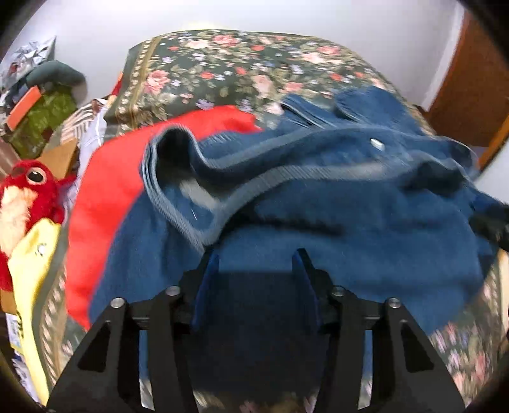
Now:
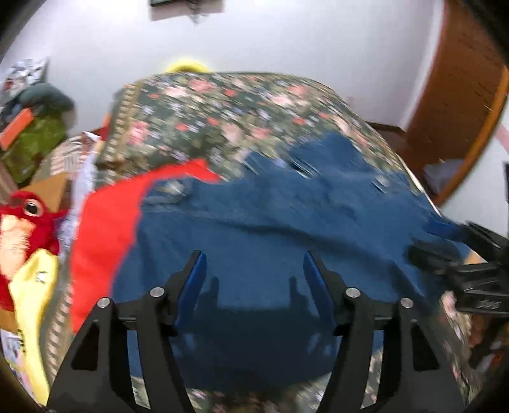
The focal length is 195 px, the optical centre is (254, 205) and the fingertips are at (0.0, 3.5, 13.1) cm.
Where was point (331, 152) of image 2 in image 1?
[378, 103]
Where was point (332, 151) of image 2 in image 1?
[379, 102]
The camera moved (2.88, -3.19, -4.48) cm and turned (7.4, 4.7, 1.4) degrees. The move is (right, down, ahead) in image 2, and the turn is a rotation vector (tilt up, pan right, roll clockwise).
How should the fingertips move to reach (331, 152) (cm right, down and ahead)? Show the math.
Match in image 1: (378, 103)
Lens distortion: too large to triangulate
Depth ≈ 26.3 cm
Right of the camera ≈ 11.2 cm
Down from the camera ≈ -7.6 cm
Offset = (right, down, depth) − fingertips = (11.2, -7.6, 26.3) − (0.0, 3.5, 13.1) = (11.2, -11.1, 13.2) cm
Between the fingers? no
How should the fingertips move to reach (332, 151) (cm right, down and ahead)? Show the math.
Match in image 1: (379, 102)
Lens distortion: too large to triangulate
Depth ≈ 26.4 cm
Right of the camera ≈ 11.4 cm
Down from the camera ≈ -7.9 cm
Offset = (right, down, depth) − fingertips = (11.4, -7.9, 26.4) − (0.0, 3.5, 13.1) = (11.4, -11.4, 13.3) cm
Between the fingers? no
